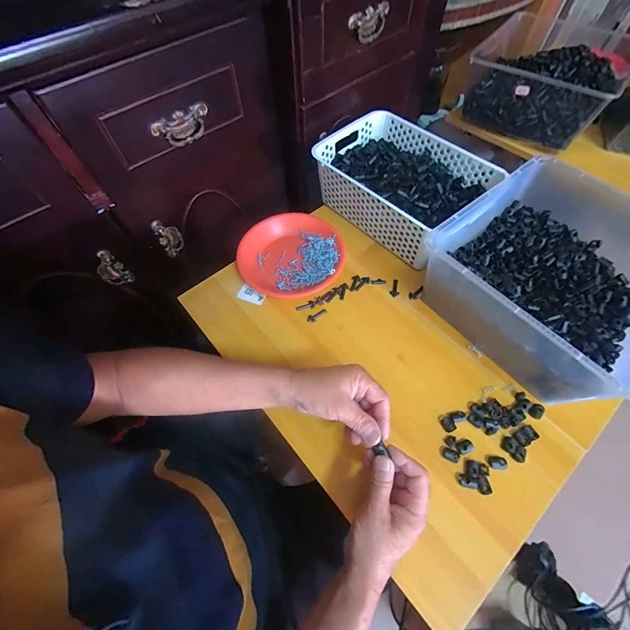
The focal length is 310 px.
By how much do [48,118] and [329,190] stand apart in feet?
1.389

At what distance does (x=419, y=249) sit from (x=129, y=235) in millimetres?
502

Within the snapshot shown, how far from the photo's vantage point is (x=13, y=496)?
19.9 centimetres

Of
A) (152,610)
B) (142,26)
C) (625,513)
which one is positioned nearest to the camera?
(152,610)

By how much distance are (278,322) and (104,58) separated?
0.395 metres

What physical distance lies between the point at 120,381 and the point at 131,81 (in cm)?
37.3

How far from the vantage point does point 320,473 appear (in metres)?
0.416

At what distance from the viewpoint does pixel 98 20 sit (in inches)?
12.86

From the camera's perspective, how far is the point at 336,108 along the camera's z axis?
0.615 meters

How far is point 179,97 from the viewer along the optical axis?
0.438 metres

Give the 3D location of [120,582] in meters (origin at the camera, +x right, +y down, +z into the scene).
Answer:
(-0.140, 0.192, 0.223)

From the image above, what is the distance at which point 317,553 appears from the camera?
0.398m

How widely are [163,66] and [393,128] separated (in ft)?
1.425

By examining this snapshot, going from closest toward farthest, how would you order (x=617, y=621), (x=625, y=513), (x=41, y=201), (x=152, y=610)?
1. (x=152, y=610)
2. (x=41, y=201)
3. (x=617, y=621)
4. (x=625, y=513)

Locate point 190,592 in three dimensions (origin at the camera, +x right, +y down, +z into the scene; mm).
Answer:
(-107, 238, 268)

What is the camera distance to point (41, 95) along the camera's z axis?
1.141 feet

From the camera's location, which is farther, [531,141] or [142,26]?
[531,141]

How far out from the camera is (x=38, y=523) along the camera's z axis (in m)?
0.201

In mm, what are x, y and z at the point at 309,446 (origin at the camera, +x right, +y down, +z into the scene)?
(-8, 182, 431)

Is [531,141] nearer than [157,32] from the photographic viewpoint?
No

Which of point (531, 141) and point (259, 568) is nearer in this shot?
point (259, 568)

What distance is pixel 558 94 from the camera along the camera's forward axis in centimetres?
71.2

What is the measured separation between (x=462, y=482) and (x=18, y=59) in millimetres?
685
